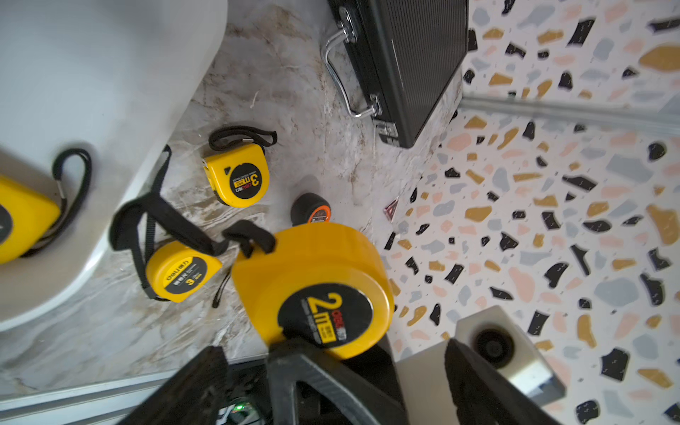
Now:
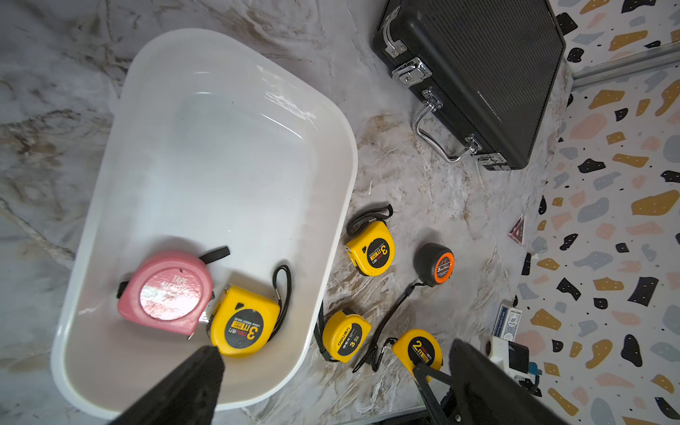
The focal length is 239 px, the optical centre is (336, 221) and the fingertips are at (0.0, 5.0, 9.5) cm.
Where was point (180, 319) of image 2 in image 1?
out of view
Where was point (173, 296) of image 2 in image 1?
out of view
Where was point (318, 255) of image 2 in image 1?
[140, 144]
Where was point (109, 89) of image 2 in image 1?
out of view
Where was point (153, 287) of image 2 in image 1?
out of view
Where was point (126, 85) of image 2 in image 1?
out of view
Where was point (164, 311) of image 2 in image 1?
out of view
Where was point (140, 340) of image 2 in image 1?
out of view
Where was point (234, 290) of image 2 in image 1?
out of view
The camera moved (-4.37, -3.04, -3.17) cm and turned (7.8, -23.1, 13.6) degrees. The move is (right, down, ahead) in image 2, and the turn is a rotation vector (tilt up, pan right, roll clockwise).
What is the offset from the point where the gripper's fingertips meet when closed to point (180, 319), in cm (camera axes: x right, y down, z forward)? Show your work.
In image 1: out of view, so can't triangulate
Depth ≈ 19.9 cm
Right of the camera ≈ -13.0 cm
Down from the camera ≈ 7.7 cm
From the fingertips = (right, down, depth) − fingertips = (-13.0, 7.7, 19.9) − (0.0, 5.0, 9.5) = (-13.0, 2.7, 10.4) cm
Between the fingers? no
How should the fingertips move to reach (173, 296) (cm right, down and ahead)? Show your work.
In image 1: out of view, so can't triangulate
Depth ≈ 19.4 cm
Right of the camera ≈ -13.2 cm
Down from the camera ≈ 5.7 cm
From the fingertips = (right, down, depth) − fingertips = (-13.2, 5.7, 19.4) − (0.0, 5.0, 9.5) = (-13.2, 0.7, 9.9) cm
Between the fingers? no
